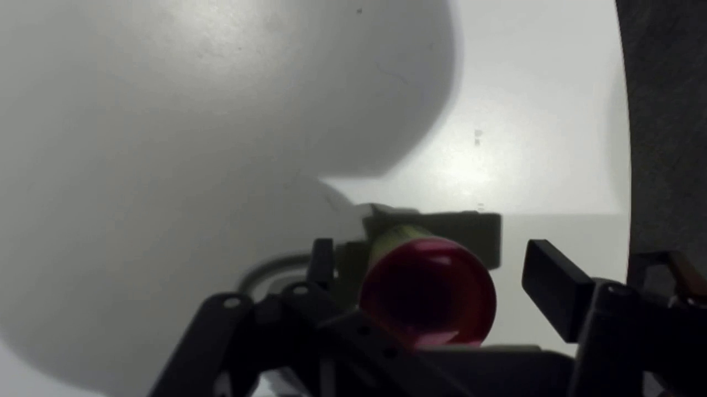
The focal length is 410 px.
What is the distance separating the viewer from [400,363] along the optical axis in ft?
0.27

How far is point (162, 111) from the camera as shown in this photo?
19.0 centimetres

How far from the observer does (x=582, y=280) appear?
0.417 ft

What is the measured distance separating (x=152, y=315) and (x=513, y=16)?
22.9 cm

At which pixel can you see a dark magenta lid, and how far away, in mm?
[427, 293], 158 mm

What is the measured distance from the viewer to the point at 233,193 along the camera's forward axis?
198mm

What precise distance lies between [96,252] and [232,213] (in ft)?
0.23

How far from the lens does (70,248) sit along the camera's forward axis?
200 millimetres

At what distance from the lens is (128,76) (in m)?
0.19

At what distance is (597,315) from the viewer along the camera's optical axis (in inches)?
3.90

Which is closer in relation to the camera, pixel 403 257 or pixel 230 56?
pixel 403 257

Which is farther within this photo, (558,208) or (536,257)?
(558,208)

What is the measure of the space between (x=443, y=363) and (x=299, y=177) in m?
0.13

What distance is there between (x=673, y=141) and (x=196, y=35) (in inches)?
46.24

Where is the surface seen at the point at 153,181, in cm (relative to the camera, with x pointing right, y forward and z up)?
(-9.7, 19.5, 1.0)

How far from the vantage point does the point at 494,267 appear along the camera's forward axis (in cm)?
20.9

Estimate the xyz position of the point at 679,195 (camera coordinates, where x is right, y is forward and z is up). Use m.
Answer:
(0.818, 1.024, 0.014)

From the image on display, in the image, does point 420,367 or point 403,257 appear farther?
point 403,257
